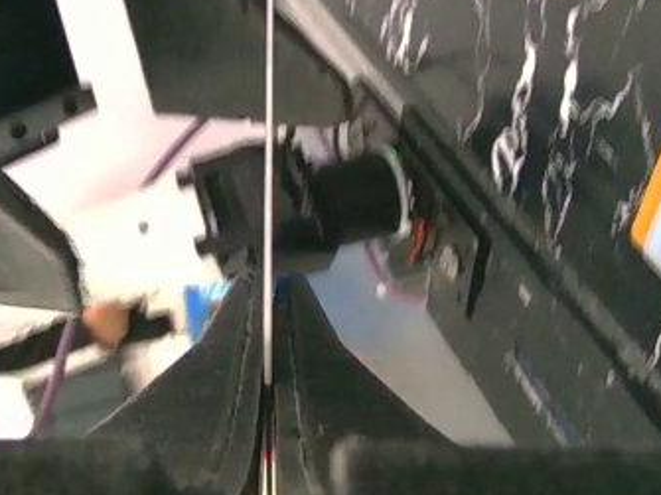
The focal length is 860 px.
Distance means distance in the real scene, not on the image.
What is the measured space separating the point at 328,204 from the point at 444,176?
7.6 centimetres

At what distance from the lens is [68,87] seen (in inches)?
10.00

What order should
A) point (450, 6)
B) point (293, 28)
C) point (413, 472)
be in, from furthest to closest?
point (450, 6) → point (293, 28) → point (413, 472)

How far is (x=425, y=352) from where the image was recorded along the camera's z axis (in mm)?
643

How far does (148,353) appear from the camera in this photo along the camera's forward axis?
67.87 inches

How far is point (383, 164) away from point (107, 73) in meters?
0.35

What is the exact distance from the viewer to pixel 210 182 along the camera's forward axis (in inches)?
20.64

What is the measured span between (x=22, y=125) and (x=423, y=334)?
438 mm

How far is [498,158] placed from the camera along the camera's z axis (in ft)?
1.54

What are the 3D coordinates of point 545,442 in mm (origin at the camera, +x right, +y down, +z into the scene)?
(118, 107, 491)

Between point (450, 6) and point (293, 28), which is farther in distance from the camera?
point (450, 6)

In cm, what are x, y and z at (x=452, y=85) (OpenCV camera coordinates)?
(7.1, -9.5, 49.8)

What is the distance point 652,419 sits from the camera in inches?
15.69

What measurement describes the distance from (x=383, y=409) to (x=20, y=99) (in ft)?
0.62

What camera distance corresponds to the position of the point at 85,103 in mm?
259

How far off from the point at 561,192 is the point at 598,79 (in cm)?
6.8

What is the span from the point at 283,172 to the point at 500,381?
7.19 inches

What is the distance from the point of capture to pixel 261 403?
0.291 ft

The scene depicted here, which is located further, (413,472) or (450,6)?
(450,6)

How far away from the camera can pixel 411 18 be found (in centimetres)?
53.0

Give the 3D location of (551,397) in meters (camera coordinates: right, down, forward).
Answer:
(0.120, 0.081, 0.482)

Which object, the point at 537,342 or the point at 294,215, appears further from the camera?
the point at 294,215

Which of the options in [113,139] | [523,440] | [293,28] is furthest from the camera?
[113,139]
